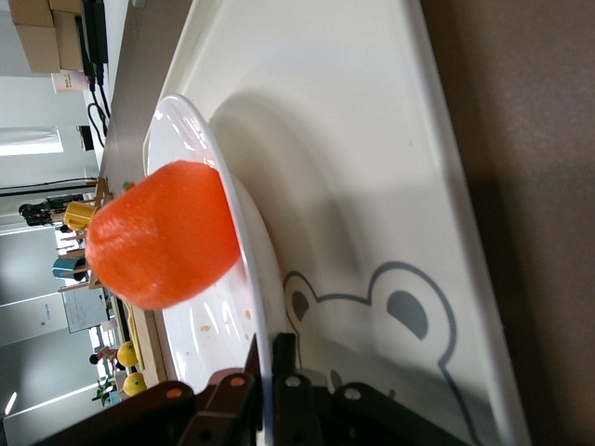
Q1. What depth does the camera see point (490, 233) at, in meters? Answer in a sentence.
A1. I'd estimate 0.088 m.

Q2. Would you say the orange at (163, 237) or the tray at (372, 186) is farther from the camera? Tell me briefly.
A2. Probably the orange.

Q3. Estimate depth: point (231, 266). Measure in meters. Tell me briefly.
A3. Around 0.156 m.

